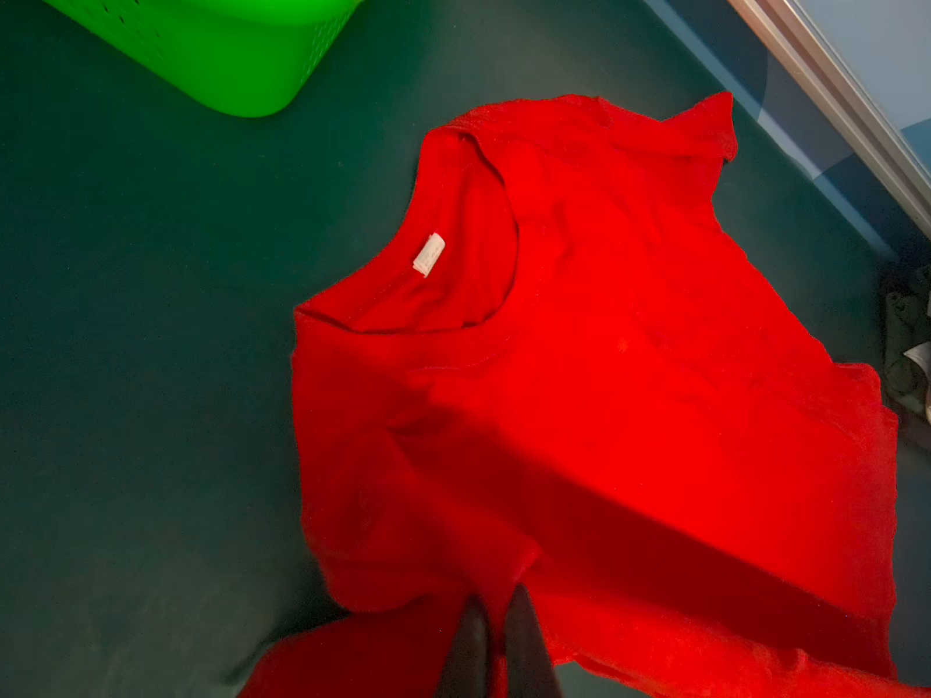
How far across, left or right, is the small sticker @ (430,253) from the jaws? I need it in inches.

Best guess: 1.4 in to the left.

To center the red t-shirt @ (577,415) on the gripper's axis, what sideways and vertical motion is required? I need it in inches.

In gripper coordinates, pointing the fingers straight at the red t-shirt @ (577,415) calls for a shift of 2.3 in to the right and 2.3 in down.

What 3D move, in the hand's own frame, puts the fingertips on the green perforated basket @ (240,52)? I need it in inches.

Move the gripper 4.2 in to the left, 4.8 in up and 5.7 in forward.

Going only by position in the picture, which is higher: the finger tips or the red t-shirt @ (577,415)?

The red t-shirt @ (577,415) is higher in the picture.

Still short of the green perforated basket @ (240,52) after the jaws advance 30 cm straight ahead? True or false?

False

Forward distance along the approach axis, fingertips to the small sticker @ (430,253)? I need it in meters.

Something like 0.173 m.

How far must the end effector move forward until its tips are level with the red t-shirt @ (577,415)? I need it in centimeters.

Looks like 15.0 cm.

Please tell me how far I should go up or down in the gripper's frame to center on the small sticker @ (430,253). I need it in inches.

For the arm to point straight at the small sticker @ (430,253), its up/down shift in gripper coordinates is 1.4 in up.

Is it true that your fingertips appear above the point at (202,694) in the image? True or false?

True.

